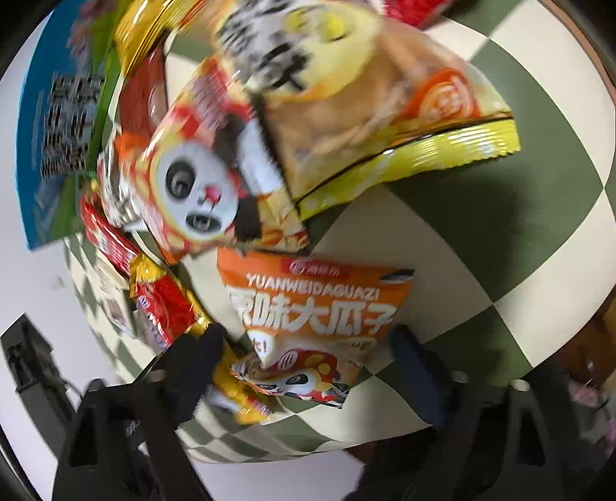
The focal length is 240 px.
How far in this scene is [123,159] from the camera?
107mm

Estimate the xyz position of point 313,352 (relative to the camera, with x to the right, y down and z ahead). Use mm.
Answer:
(3, 52, 116)

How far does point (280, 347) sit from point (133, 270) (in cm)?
15.2

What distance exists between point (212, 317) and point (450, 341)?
0.158 metres

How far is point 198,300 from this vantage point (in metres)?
0.161

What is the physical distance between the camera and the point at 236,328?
155mm

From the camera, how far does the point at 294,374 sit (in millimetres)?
117

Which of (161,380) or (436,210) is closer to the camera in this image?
(161,380)

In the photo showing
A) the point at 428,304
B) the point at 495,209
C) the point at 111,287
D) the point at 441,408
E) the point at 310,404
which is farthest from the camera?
the point at 111,287

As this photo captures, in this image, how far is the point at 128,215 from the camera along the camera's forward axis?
0.491 ft

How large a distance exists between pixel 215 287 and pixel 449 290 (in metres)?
0.140

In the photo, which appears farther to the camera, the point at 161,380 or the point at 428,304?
the point at 428,304

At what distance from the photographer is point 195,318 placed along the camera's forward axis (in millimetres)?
162

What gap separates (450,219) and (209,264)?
5.47 inches

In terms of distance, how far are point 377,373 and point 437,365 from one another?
0.063 meters

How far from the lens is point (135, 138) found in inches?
4.36

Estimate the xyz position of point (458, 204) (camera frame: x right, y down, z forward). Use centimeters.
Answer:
(6.5, -2.1, 8.7)

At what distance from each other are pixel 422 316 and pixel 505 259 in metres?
0.052

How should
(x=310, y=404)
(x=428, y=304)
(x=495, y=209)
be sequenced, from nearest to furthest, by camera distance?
(x=495, y=209) < (x=428, y=304) < (x=310, y=404)

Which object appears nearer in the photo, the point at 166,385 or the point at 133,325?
the point at 166,385

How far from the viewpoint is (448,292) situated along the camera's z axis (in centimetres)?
10.1

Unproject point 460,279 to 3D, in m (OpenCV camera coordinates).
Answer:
(0.073, 0.013, 0.097)

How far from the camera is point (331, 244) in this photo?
0.113m
